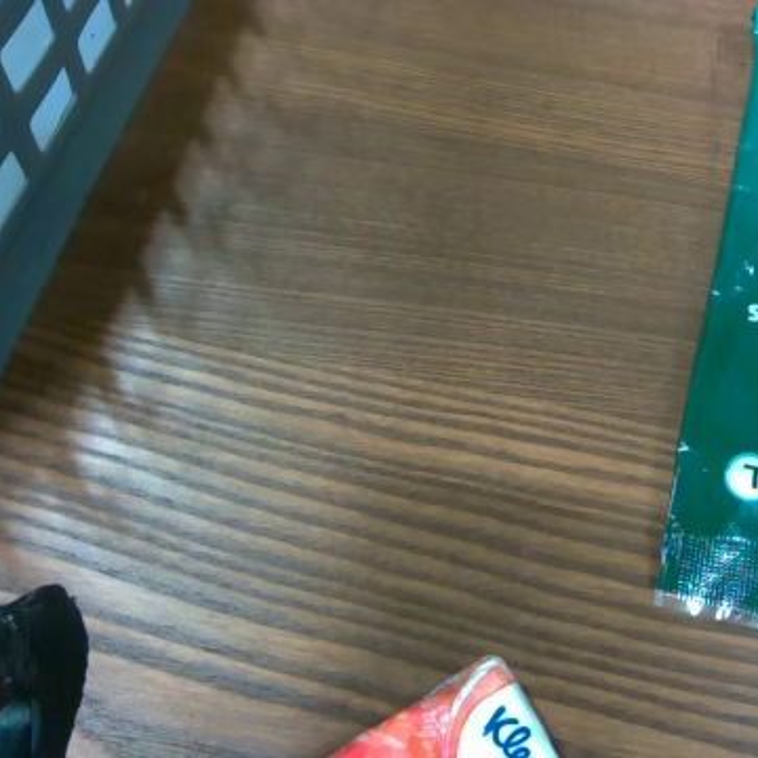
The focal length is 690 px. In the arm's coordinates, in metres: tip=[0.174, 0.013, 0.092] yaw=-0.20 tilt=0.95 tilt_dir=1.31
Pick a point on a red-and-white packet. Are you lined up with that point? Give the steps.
Red-and-white packet: pixel (472, 723)
Going straight down, the gripper lands at: (433, 682)
Gap right in the picture ≈ 0.010 m
Gap up in the picture ≈ -0.011 m
Picture right, in the arm's axes = (cos(yaw), sin(yaw)) = (cos(-0.20), sin(-0.20)) = (0.980, -0.199)
Picture up, in the arm's axes = (-sin(yaw), cos(yaw)) = (0.199, 0.980)
Move = gap right × picture right + gap up × picture up = 0.010 × (0.980, -0.199) + (-0.011) × (0.199, 0.980) = (0.008, -0.013) m
New position = tip + move = (0.174, 0.013) + (0.008, -0.013) = (0.182, 0.000) m
Length of the move = √(0.008² + (-0.013)²) = 0.015 m
Lined up (within 0.02 m)? 0.015 < 0.02, so yes
